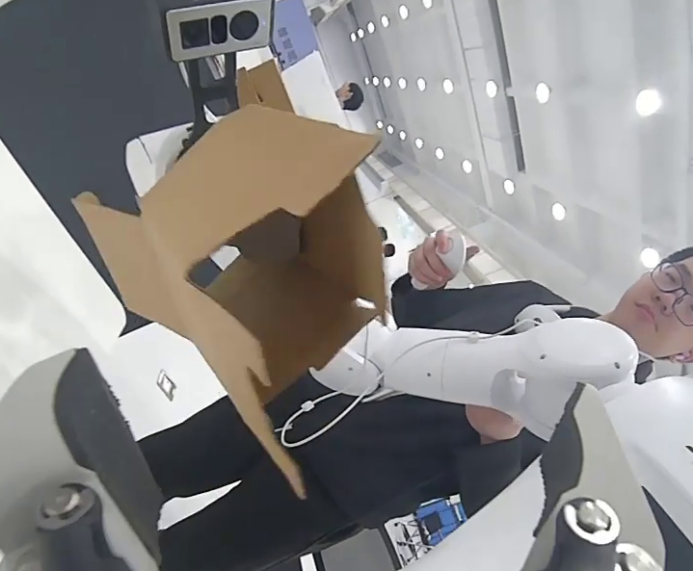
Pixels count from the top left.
Hey, which is nearer the camera, the spot at pixel <176, 551> or the spot at pixel <447, 205>?
(a) the spot at pixel <176, 551> (b) the spot at pixel <447, 205>
(a)
Hey, which is nearer the camera, the spot at pixel <593, 238> or the spot at pixel <631, 91>?
(a) the spot at pixel <631, 91> (b) the spot at pixel <593, 238>
(a)
Hey, which is nearer the camera, the spot at pixel <538, 245> or the spot at pixel <579, 40>?
(a) the spot at pixel <538, 245> (b) the spot at pixel <579, 40>
(b)
Tell me how far into the scene the spot at pixel <342, 22> sits, measured from the camera.
(a) 1.81 metres (b) 0.88 metres (c) 7.63 metres (d) 3.71 metres
(c)
Estimate the distance that separates the spot at pixel <579, 40> and the spot at pixel <538, 245>.
(a) 1.63 metres (b) 1.03 metres (c) 2.57 metres
(c)
Work out how far the spot at pixel <631, 91> is from the spot at pixel <176, 551>.
(a) 12.70 metres (b) 2.81 metres (c) 27.00 metres (d) 5.97 metres
(d)
